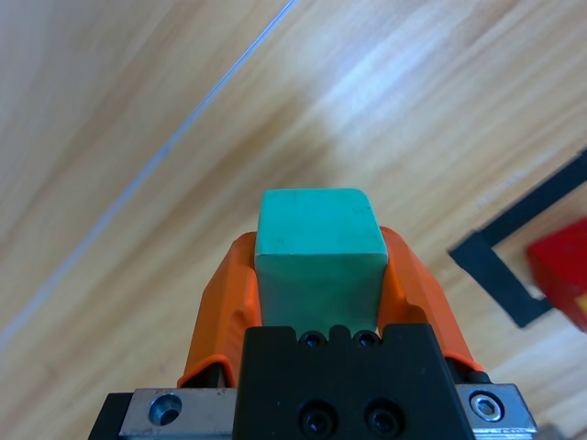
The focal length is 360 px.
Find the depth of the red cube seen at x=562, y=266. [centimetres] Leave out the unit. 19.5
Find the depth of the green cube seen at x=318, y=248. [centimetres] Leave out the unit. 11.1
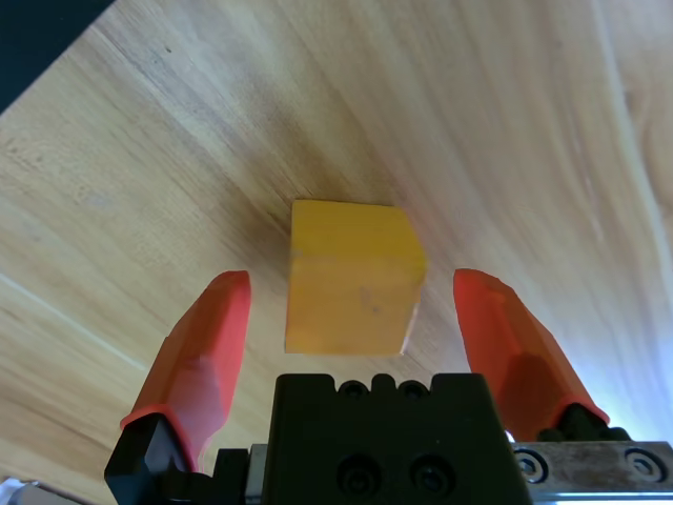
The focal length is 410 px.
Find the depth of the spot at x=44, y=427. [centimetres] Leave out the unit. 20.3
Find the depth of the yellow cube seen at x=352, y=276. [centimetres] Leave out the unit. 12.0
